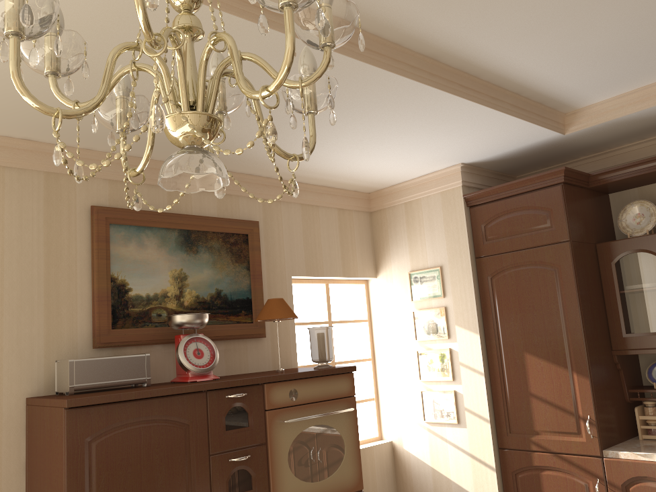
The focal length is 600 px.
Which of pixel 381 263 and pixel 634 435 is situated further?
pixel 381 263

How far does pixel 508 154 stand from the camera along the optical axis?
3547mm

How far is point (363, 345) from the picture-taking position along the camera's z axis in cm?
425

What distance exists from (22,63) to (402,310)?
2.71m

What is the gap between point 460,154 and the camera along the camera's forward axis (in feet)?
11.4

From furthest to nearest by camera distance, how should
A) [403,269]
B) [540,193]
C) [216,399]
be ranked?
[403,269], [540,193], [216,399]

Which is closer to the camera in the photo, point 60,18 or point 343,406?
point 60,18

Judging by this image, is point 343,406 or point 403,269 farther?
point 403,269

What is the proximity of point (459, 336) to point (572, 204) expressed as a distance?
3.34 ft

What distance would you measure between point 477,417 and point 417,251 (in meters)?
1.10

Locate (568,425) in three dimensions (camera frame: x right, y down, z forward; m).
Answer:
(1.27, 0.95, 3.16)

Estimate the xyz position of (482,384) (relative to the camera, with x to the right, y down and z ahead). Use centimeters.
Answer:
(91, 81, 351)

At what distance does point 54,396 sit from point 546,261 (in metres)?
2.54

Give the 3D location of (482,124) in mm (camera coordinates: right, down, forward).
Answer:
(777, -612, 2993)

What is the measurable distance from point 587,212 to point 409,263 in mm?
1134

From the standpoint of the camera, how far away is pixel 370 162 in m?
3.48

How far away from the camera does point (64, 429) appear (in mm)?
2206

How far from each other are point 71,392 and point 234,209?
140 centimetres

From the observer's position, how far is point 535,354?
332 cm

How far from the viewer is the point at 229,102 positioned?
105cm

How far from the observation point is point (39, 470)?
7.83ft

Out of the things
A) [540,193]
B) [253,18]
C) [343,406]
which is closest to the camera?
[253,18]

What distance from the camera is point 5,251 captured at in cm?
261
